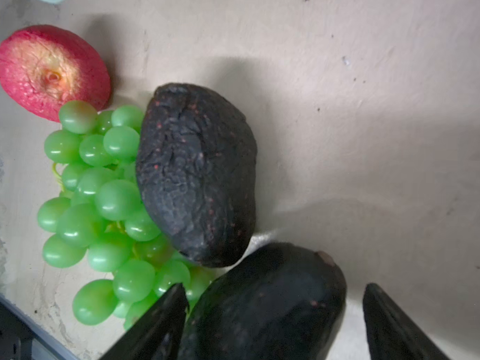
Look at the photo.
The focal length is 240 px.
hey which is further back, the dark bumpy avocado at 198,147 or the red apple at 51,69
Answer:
the red apple
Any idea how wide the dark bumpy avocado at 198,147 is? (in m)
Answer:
0.052 meters
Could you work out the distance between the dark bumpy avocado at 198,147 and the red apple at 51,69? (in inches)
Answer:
4.8 inches
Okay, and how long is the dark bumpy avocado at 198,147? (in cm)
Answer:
7.4 centimeters
